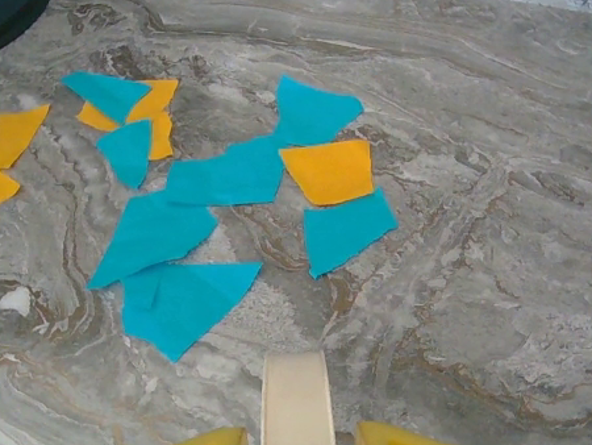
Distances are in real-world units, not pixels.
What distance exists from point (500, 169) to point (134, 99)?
0.285 metres

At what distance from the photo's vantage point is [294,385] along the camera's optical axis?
0.096 m

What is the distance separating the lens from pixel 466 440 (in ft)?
0.860

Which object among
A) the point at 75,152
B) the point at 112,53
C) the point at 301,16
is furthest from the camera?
the point at 301,16

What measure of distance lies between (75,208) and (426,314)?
24.3 cm

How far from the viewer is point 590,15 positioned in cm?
48.1

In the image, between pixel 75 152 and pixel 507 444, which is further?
pixel 75 152

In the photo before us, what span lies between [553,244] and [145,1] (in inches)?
16.27

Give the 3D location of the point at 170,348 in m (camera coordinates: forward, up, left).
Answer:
(0.292, -0.073, 0.072)

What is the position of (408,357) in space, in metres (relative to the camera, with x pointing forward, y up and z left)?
(0.289, -0.077, -0.064)

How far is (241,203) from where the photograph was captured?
13.91 inches

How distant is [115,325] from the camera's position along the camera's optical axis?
30.1cm

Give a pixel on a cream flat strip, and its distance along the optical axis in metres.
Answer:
(296, 392), 0.095 metres

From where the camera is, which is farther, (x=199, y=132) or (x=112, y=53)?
(x=112, y=53)

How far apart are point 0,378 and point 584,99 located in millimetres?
459

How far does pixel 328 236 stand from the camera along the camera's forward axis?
0.337 meters

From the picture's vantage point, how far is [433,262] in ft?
1.069

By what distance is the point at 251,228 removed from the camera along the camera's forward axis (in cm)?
34.2
